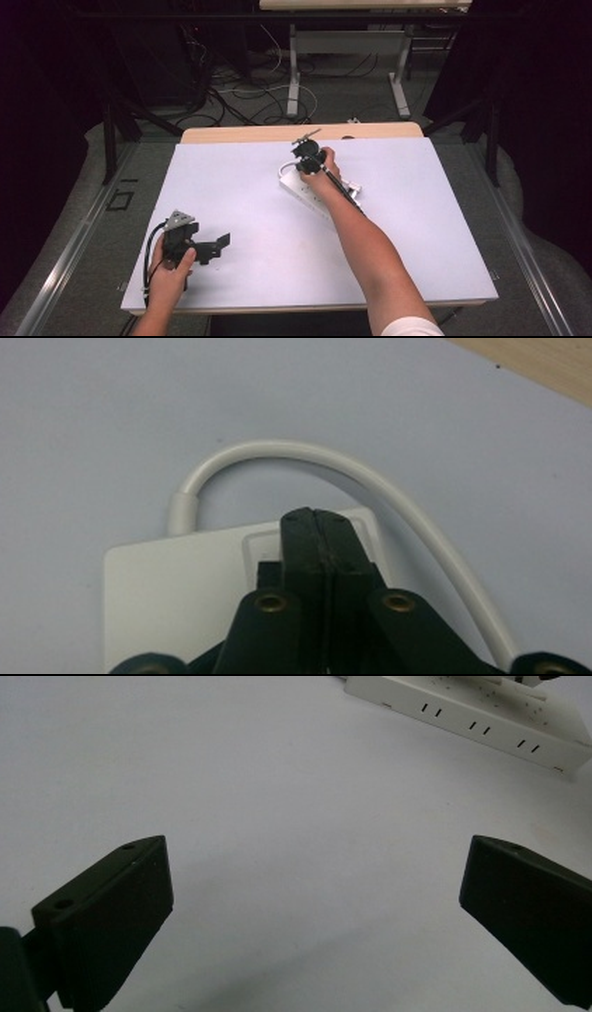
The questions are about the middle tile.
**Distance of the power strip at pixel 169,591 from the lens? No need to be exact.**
Approx. 4 in.

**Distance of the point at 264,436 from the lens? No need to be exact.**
Approx. 6 in.

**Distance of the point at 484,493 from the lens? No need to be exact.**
Approx. 6 in.

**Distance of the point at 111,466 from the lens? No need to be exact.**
Approx. 6 in.

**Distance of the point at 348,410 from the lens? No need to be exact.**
Approx. 7 in.

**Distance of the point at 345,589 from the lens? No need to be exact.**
Approx. 3 in.

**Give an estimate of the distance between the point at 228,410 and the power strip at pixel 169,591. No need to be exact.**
Approx. 3 in.

